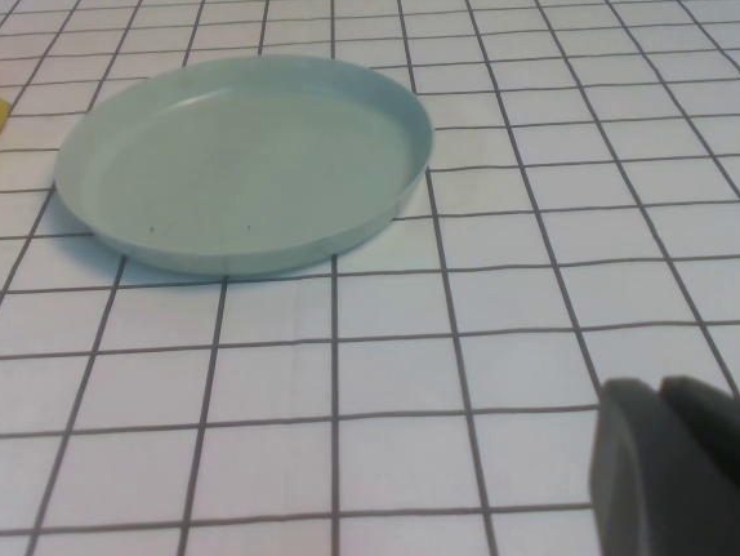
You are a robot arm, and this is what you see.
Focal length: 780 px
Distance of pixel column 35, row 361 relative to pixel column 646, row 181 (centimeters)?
Somewhere around 30.8 cm.
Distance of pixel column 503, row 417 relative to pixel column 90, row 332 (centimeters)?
Somewhere around 17.8 cm.
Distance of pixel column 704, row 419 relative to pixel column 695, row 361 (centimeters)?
Somewhere around 23.5 cm.
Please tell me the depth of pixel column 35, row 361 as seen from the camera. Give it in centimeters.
It's 32.4 cm away.
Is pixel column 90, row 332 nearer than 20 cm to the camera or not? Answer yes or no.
No.
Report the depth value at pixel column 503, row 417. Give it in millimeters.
It's 296 mm away.
